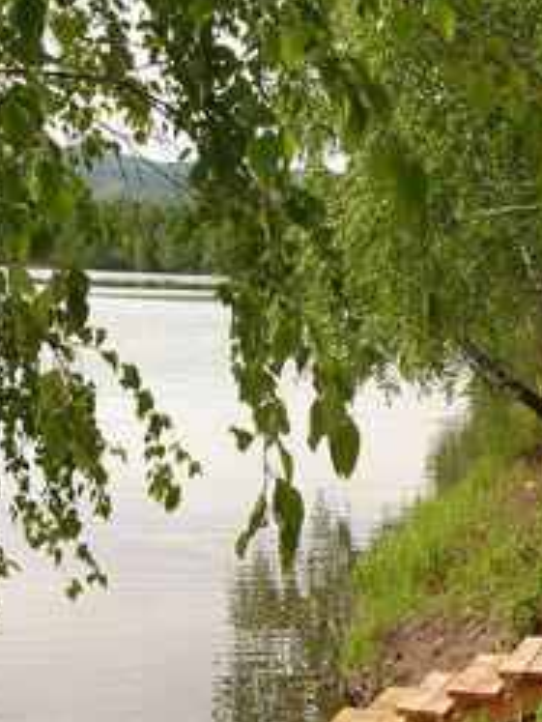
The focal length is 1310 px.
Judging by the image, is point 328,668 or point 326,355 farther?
point 328,668

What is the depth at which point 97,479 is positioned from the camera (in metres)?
3.53

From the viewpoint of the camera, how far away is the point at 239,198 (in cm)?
360

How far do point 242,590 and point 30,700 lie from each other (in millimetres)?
4353

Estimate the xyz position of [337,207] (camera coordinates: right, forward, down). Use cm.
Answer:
(91, 1778, -204)

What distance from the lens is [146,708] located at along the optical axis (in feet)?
38.9

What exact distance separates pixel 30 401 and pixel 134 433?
22.0m

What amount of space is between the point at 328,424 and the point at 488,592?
36.4ft

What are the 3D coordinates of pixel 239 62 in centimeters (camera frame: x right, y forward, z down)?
(-8, 364, -80)

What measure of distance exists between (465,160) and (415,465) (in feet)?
37.2

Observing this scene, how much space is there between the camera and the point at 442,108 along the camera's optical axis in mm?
14571

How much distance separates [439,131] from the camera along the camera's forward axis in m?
14.8

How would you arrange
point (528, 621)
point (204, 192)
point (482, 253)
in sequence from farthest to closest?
1. point (482, 253)
2. point (528, 621)
3. point (204, 192)

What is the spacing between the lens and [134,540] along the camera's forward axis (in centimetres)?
1859

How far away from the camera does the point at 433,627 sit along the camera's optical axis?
12583mm

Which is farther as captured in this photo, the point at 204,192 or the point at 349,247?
the point at 349,247

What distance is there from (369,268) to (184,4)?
11.6m

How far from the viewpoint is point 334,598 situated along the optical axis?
1560cm

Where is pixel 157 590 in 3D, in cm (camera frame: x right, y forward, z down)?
(-137, 1594, 280)

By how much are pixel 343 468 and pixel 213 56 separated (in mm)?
1973

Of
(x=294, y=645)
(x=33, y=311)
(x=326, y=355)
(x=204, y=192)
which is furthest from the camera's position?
(x=294, y=645)

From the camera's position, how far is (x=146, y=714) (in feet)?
38.4
